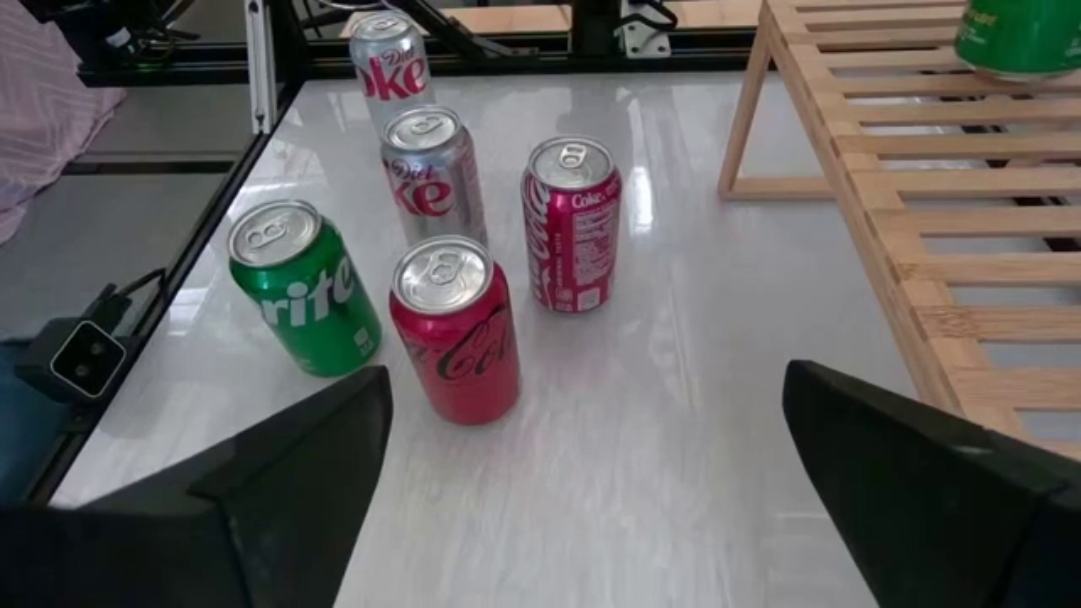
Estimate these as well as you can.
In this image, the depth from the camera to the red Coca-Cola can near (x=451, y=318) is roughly 27.9 centimetres.
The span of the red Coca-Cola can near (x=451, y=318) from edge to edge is 6.1 centimetres.
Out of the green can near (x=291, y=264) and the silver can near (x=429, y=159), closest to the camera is the green can.
